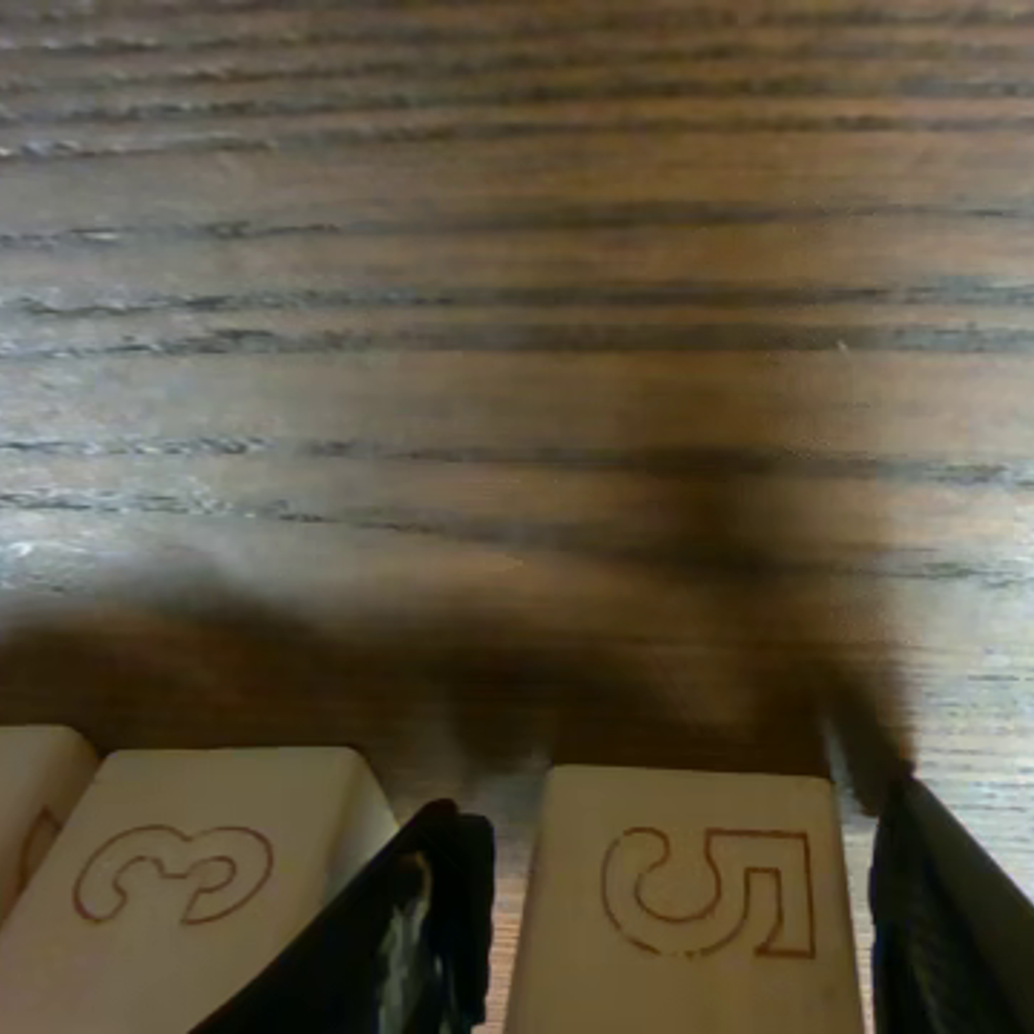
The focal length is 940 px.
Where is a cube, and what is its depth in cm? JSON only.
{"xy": [216, 842], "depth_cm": 8.5}
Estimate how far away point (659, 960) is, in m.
0.078
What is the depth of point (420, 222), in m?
0.062
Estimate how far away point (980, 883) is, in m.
0.072
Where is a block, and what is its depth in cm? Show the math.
Pixel: (687, 900)
Opposite edges: (527, 900), (845, 900)
Apparent size = 845 - 527 = 318 px
Real size ≈ 2.8 cm
Depth = focal length × real size / apparent size = 940 × 2.8 / 318 = 8.3 cm
